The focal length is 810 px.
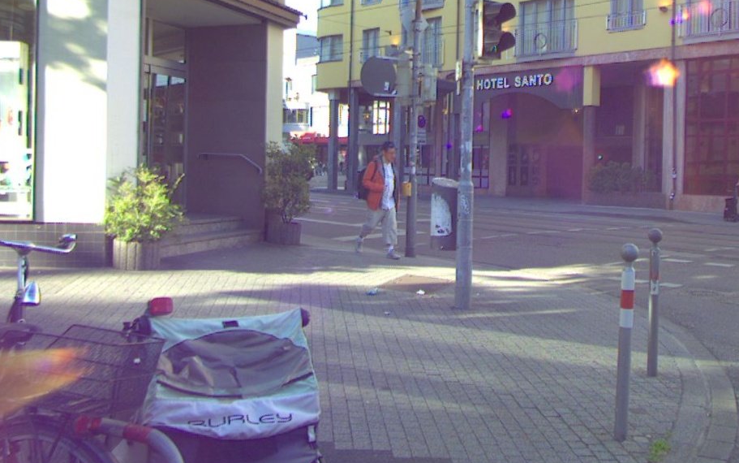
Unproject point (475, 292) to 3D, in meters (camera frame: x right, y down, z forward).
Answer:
(1.17, 0.63, 8.86)

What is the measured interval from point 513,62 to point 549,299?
79.5 feet

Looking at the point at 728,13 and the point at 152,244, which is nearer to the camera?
the point at 152,244

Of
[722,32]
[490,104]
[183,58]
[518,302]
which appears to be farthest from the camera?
[490,104]

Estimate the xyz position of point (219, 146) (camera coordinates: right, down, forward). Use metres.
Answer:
(-2.28, -1.25, 12.22)

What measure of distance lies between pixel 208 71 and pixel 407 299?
19.1ft

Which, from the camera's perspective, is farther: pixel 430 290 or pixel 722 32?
pixel 722 32

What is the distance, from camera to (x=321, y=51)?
4143 cm

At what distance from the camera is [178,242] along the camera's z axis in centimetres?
1007

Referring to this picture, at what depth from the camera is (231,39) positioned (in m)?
12.0

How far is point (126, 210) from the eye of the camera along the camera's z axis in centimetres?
871

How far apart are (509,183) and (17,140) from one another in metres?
28.7

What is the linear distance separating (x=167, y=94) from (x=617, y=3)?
19768mm

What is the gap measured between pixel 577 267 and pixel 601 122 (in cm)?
2628

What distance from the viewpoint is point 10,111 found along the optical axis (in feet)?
29.8

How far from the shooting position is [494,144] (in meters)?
36.1

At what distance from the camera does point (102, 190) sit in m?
8.80

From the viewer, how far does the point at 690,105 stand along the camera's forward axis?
29712mm

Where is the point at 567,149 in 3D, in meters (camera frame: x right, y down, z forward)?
(11.25, -4.51, 45.37)

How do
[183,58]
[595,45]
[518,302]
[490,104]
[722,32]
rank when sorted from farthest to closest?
[490,104] > [595,45] > [722,32] > [183,58] > [518,302]

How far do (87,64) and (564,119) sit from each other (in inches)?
1263

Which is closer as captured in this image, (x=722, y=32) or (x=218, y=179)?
(x=218, y=179)

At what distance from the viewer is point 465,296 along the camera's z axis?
795 centimetres
